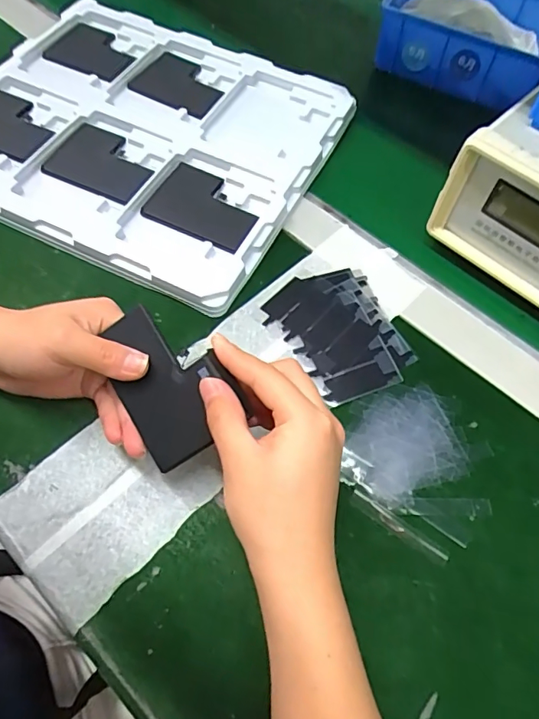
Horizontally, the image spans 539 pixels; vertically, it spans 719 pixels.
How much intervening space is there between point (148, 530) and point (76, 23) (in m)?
0.513

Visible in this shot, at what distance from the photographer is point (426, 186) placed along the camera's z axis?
18.69 inches

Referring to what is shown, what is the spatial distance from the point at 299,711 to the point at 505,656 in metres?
0.139

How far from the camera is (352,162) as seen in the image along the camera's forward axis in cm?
51.4

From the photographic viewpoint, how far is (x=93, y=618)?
10.70 inches

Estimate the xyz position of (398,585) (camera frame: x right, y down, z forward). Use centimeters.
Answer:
(7.5, 13.1, 28.8)

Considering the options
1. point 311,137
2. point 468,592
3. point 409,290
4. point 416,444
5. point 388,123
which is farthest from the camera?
point 388,123

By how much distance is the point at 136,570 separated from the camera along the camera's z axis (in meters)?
0.286

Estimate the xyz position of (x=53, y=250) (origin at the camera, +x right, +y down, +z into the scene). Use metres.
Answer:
(-0.172, -0.087, 0.396)

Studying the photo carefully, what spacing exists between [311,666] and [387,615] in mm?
87

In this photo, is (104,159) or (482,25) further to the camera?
(482,25)

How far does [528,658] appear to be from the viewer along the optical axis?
10.87 inches

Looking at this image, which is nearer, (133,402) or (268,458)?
(268,458)

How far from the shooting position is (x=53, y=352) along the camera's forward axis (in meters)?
0.274

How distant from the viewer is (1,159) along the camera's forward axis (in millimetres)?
421

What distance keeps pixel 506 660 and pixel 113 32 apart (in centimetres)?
62.4

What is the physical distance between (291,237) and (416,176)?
0.154 m

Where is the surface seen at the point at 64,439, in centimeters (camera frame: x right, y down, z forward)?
(-13.1, 5.1, 31.9)

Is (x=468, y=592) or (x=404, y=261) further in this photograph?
(x=404, y=261)

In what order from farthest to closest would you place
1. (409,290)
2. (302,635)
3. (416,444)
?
1. (409,290)
2. (416,444)
3. (302,635)

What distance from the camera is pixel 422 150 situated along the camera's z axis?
1.643ft

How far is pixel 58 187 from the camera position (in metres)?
0.413

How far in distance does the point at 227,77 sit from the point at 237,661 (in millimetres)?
503
